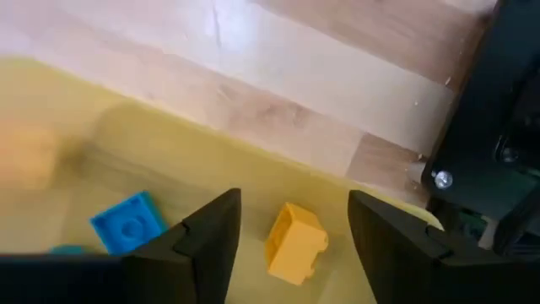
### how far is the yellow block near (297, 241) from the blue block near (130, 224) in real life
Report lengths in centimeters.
9.2 centimeters

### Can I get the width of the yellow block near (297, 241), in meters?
0.029 meters

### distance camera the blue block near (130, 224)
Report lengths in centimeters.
15.2 centimeters

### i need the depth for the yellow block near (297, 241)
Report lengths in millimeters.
141 millimeters

